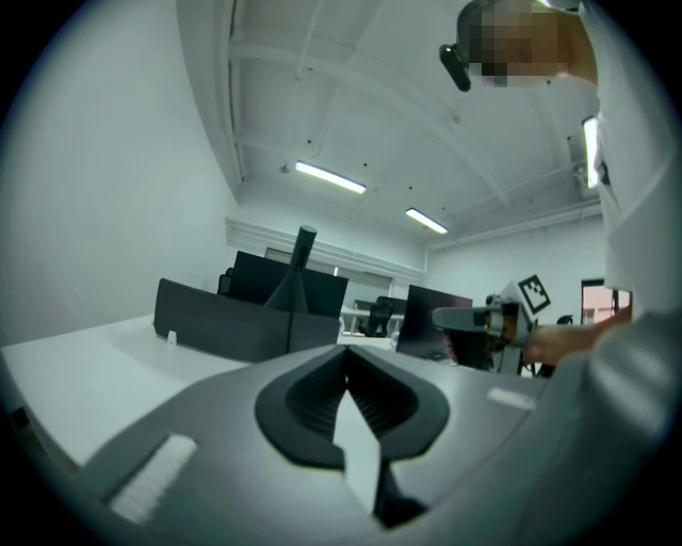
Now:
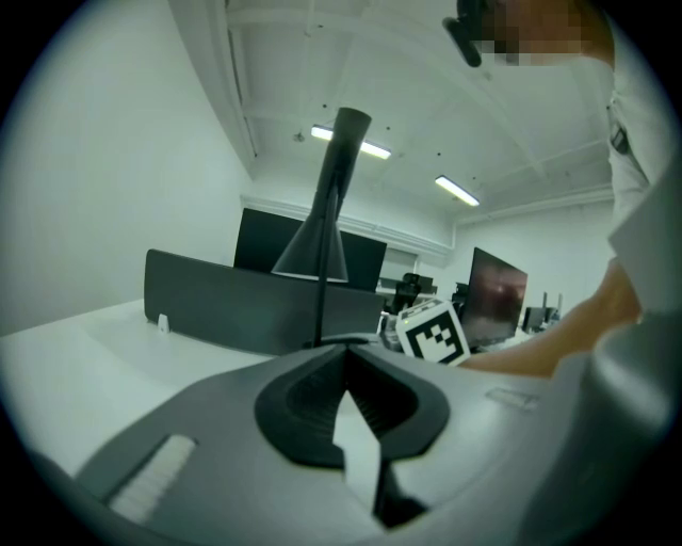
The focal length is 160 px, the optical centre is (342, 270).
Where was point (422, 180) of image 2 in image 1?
[395, 211]
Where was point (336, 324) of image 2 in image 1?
[305, 341]
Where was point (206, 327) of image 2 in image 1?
[208, 342]
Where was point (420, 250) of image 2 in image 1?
[394, 273]
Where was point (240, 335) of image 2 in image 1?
[234, 348]
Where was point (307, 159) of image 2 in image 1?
[290, 187]
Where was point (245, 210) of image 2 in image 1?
[239, 252]
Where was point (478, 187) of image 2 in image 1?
[447, 216]
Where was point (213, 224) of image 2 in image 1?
[199, 245]
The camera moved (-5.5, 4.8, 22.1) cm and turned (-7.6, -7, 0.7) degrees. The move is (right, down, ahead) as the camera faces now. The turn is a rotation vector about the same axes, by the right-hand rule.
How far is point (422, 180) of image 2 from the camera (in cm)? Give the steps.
Same point in image 1: (395, 211)
Lens distortion: too large to triangulate
Depth: about 331.0 cm
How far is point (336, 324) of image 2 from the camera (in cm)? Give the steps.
Same point in image 1: (305, 341)
Lens distortion: small
Without the rotation = (305, 341) rotated by (7.6, 7, -0.7) degrees = (327, 316)
Parallax in x = 327 - 336 = -9 px, too small to triangulate
Depth: about 49.6 cm
